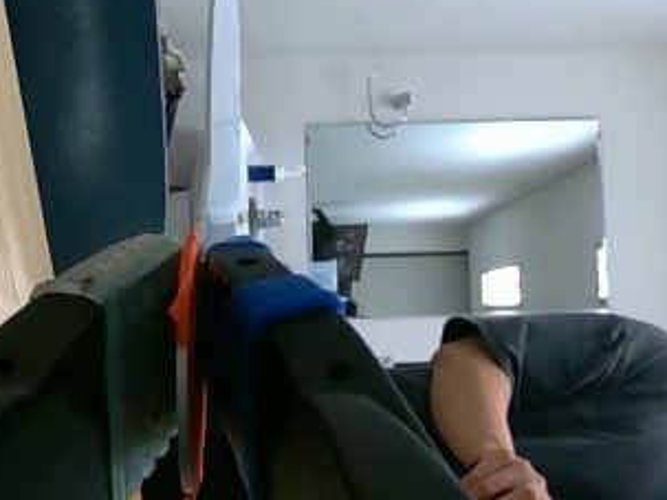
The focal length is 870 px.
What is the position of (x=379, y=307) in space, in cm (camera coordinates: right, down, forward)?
(17.9, 22.8, 346.7)

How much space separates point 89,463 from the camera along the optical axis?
0.094 metres

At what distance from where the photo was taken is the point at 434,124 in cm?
292.2

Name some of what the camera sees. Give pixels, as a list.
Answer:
- person (621, 432)
- paddle (219, 102)

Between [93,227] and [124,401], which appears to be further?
[93,227]

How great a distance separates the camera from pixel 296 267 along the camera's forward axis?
2.934m

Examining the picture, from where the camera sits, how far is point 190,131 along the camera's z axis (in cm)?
282.8

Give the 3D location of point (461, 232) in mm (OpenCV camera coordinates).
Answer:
(511, -71, 3537)

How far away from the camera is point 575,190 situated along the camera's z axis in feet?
9.997

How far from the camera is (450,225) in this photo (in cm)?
352.7

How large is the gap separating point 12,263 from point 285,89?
2.518m

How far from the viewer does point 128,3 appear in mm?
603

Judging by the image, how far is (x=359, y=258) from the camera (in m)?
3.373

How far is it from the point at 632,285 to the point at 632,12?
86.7 centimetres

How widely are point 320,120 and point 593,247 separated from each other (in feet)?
3.313

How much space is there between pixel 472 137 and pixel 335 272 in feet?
2.187

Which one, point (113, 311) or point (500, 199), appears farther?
point (500, 199)

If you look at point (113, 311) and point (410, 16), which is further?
point (410, 16)
